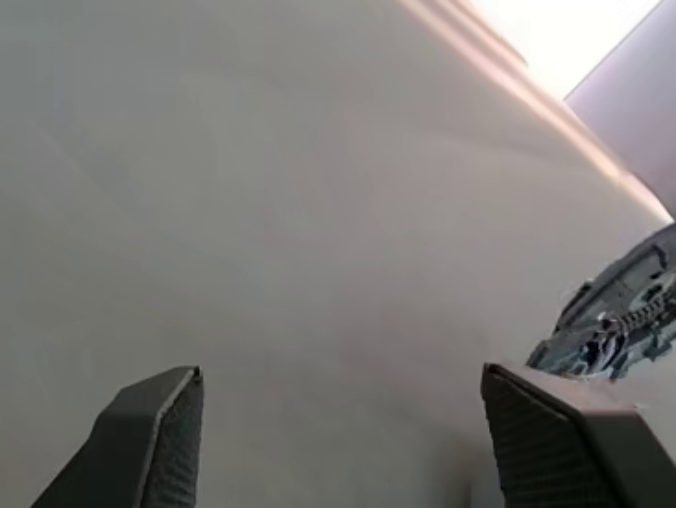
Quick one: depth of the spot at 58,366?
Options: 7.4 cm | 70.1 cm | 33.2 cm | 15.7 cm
15.7 cm
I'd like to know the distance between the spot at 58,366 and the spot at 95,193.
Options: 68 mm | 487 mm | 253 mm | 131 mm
68 mm
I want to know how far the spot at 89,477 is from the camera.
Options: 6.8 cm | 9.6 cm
6.8 cm
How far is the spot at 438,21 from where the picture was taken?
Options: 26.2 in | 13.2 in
26.2 in
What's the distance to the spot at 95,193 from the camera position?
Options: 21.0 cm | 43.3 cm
21.0 cm
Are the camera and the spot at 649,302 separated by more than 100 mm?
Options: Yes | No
Yes
